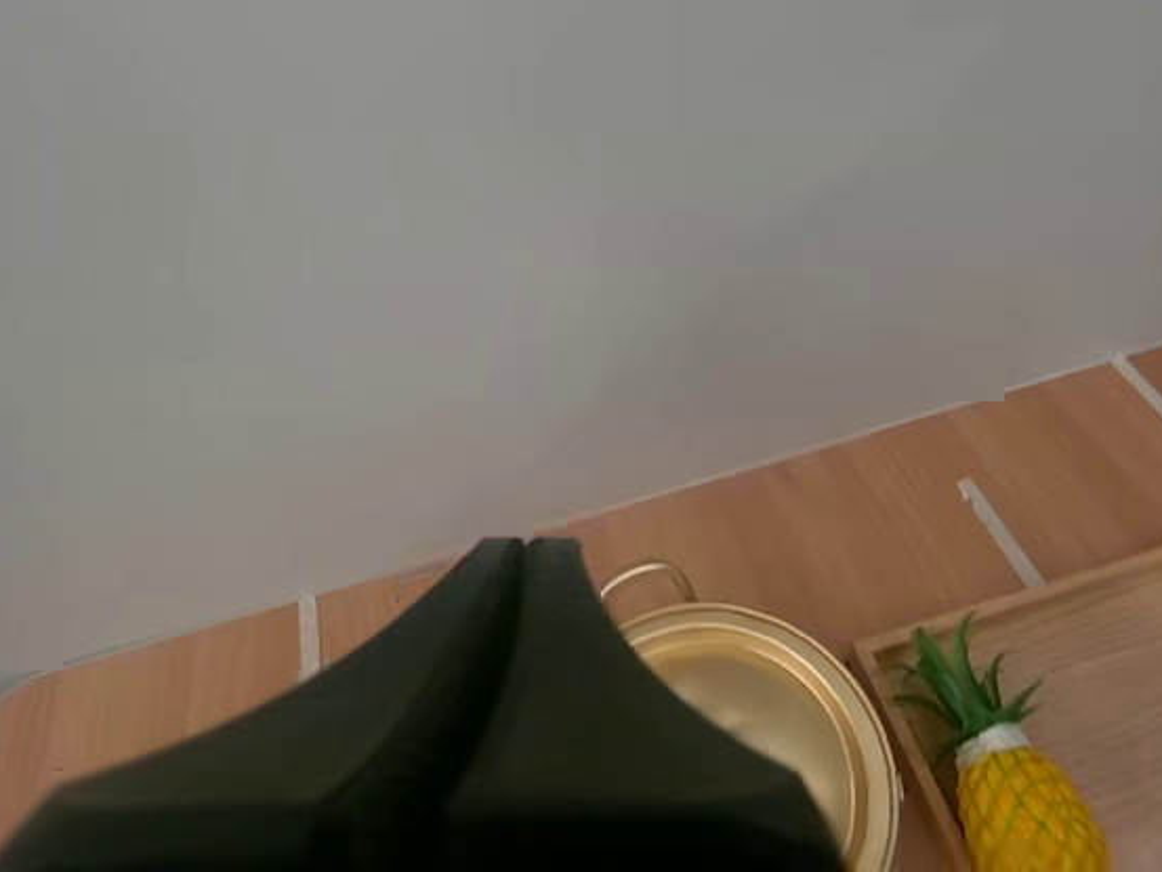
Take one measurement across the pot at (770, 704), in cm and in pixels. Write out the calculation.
Physical size ≈ 14.3 cm
Opposite edges: (682, 603), (901, 821)
Size in the image = √((901 - 682)² + (821 - 603)²) = 309 px
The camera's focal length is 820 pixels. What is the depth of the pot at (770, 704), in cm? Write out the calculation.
Distance from the camera = focal length · physical size / size in the image = 820 · 14.3 / 309 = 37.9 cm
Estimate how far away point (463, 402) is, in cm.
45.2
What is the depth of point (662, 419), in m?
0.515
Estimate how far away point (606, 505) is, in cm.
57.3
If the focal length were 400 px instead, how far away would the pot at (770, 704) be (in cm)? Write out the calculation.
Distance from the camera = focal length · physical size / size in the image = 400 · 14.3 / 309 = 18.5 cm
